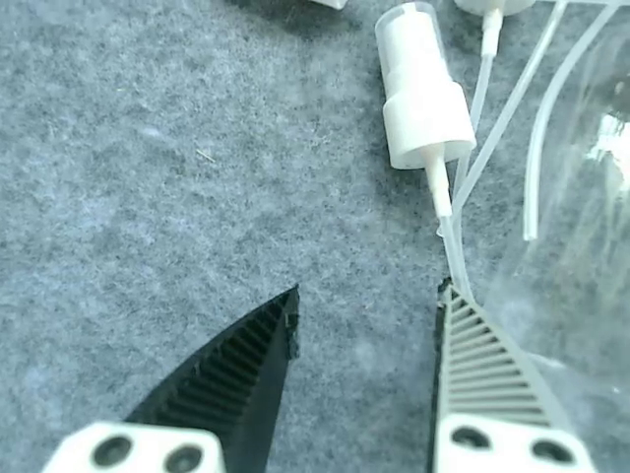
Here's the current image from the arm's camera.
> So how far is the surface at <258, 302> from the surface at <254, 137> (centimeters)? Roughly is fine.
5 centimetres.
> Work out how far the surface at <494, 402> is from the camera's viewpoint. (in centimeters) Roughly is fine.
8 centimetres.
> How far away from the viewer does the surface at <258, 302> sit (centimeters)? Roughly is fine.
14 centimetres.
